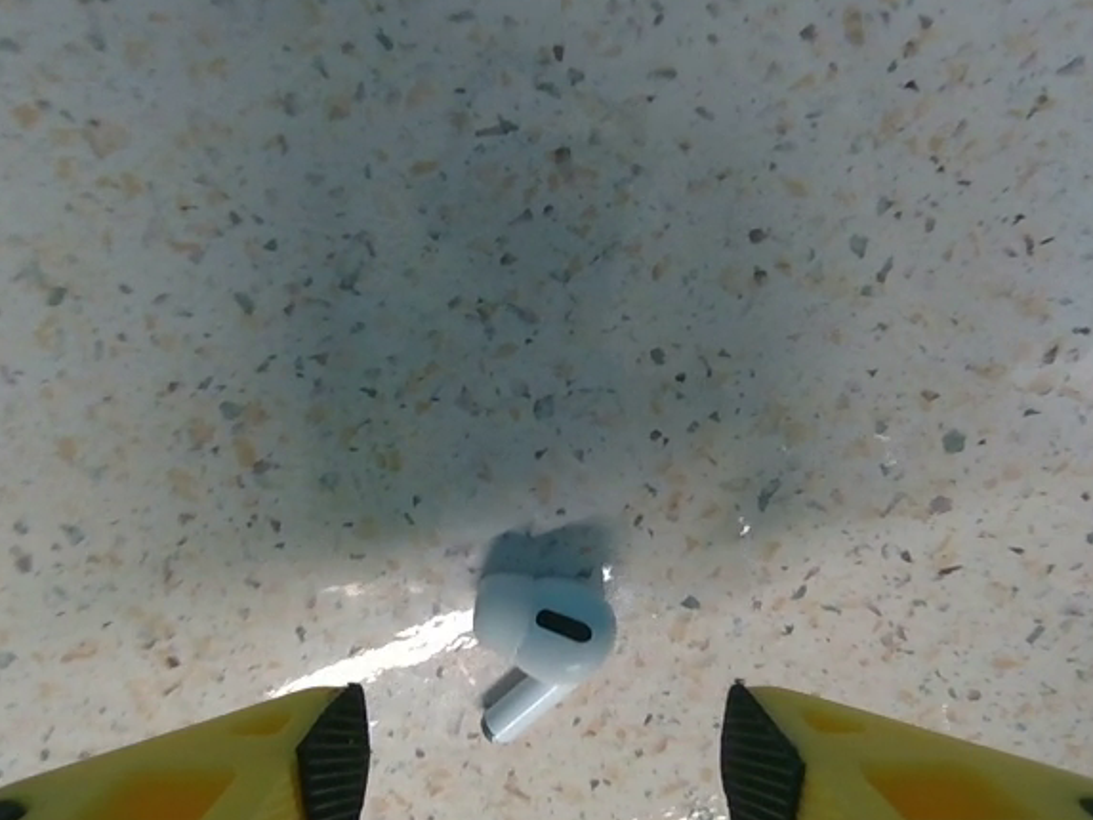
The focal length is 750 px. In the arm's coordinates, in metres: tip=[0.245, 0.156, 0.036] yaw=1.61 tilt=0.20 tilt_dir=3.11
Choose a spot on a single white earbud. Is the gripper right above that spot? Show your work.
Single white earbud: at (540, 639)
Where the gripper would land: (541, 650)
Error right in the image ≈ 0.000 m
Error up in the image ≈ 0.002 m
Image right, in the arm's axes = (cos(yaw), sin(yaw)) = (cos(1.61), sin(1.61)) = (-0.039, 0.999)
Image up, in the arm's axes = (-sin(yaw), cos(yaw)) = (-0.999, -0.039)
Move = error right · image right + error up · image up = 0.000 · (-0.039, 0.999) + 0.002 · (-0.999, -0.039) = (-0.002, 0.000) m
Target = tip + move = (0.245, 0.156) + (-0.002, 0.000) = (0.243, 0.156) m
Length of the move = √((-0.002)² + 0.000²) = 0.002 m
Lined up (within 0.02 m)? 0.002 < 0.02, so yes
